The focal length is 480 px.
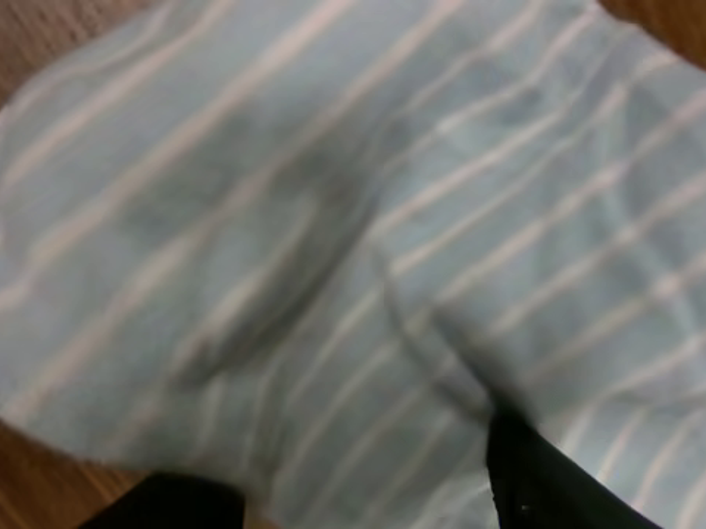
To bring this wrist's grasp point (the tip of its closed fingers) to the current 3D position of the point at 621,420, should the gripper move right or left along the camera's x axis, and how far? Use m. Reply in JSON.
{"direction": "right", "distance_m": 0.051}

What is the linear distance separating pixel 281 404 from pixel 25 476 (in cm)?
6.1

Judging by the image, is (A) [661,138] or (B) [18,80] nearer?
(A) [661,138]

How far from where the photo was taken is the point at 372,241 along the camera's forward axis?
83 millimetres

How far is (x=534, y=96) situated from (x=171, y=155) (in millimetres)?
60

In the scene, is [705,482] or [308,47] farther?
[705,482]

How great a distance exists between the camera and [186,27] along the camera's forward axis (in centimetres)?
6.2

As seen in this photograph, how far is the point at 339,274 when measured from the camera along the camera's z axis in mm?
83

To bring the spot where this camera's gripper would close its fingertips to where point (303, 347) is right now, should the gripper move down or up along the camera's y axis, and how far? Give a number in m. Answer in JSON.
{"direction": "up", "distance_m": 0.020}

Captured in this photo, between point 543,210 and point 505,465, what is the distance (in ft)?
0.146

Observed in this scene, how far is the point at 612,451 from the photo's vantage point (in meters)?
0.097

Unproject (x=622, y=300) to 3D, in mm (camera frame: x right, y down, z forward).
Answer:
(43, 6, 74)

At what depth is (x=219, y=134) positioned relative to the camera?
62 mm

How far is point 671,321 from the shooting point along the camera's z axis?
0.072m

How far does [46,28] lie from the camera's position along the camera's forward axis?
9.7 cm

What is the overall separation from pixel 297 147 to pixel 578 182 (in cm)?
4.6

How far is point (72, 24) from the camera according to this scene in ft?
0.321

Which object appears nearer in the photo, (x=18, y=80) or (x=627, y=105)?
(x=627, y=105)

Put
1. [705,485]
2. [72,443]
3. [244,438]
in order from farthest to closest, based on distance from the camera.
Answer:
[705,485] → [244,438] → [72,443]

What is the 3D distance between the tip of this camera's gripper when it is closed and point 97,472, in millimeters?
60

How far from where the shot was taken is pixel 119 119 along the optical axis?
6.0 centimetres

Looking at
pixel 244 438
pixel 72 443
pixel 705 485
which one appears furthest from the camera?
pixel 705 485

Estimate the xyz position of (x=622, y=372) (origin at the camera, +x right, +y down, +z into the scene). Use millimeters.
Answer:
(44, 18, 75)

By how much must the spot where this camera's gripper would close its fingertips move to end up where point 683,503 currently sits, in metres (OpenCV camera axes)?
(0.069, 0.019, 0.007)

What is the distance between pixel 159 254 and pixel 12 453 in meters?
0.071

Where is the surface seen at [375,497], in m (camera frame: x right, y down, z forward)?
(0.004, 0.043, 0.088)
